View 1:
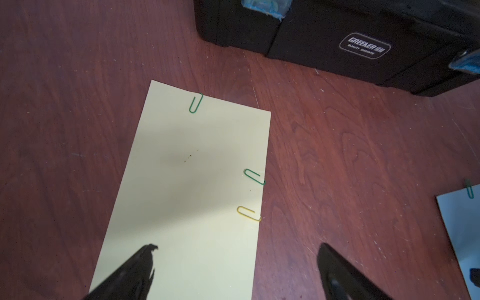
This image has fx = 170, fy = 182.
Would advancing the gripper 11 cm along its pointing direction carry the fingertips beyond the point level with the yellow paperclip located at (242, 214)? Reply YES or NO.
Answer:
YES
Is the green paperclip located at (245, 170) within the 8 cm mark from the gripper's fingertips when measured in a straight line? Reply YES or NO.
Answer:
NO
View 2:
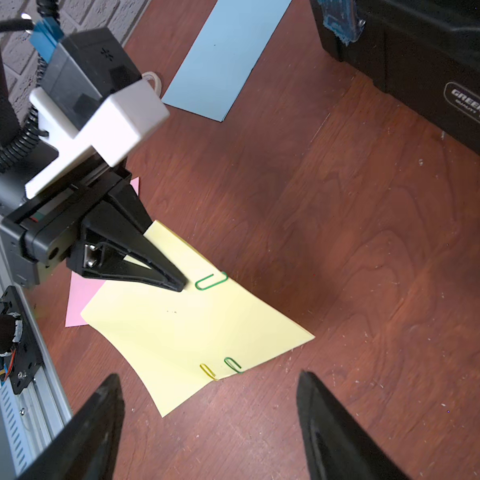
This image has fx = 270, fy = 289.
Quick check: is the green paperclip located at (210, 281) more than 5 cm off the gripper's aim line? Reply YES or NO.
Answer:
NO
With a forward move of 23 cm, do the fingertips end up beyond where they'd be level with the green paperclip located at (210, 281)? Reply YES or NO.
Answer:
YES
